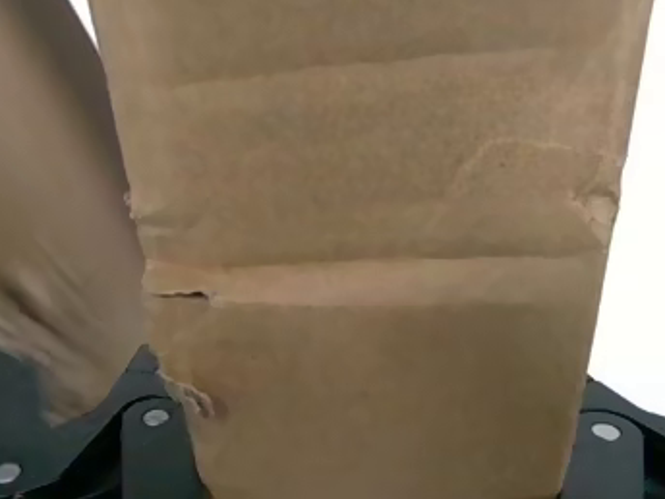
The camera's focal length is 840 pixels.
Q1. Guess how far the small cardboard box near (372, 211) is from the lens. Round it.
A1. 9 cm

Q2. Could you estimate how far point (223, 366) is from the camera? Round it.
A2. 10 cm

Q3. What's the 3D distance point (333, 467) to point (292, 153)? Round it.
A3. 4 cm

Q4. Point (397, 356) vs point (658, 331), which is nearer the lens?
A4. point (397, 356)

Q5. In the actual world, the small cardboard box near (372, 211) is how far from point (176, 492)? Round it.
A5. 4 cm

